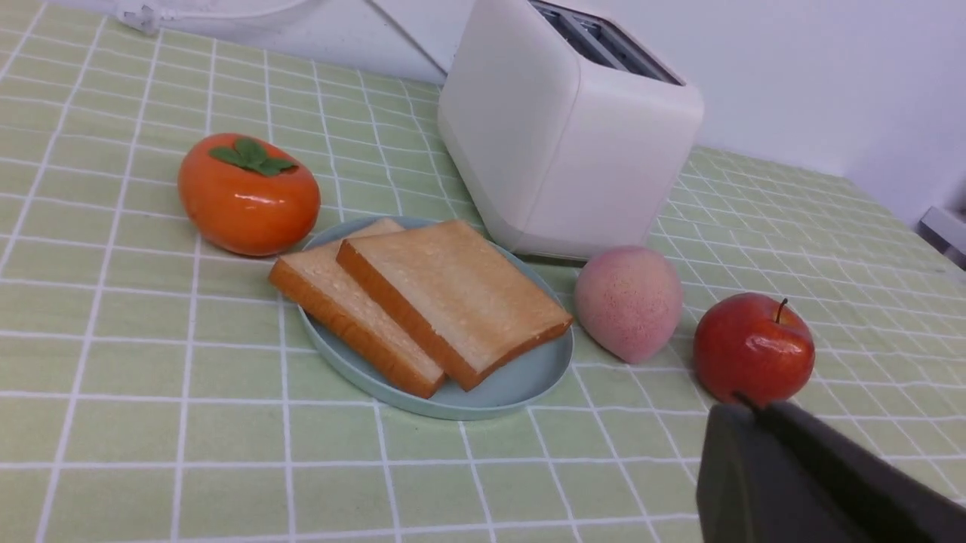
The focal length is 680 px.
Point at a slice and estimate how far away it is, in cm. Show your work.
Location: (306, 276)
Opposite edges: (295, 253), (445, 377)
Size in pixels = sqrt((445 - 295)**2 + (377 - 253)**2) = 195 px
Real size ~ 11.3 cm
Depth = focal length * real size / size in pixels = 680 * 11.3 / 195 = 39.4 cm
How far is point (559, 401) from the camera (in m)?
0.428
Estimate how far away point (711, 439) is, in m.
0.111
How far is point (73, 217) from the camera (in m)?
0.406
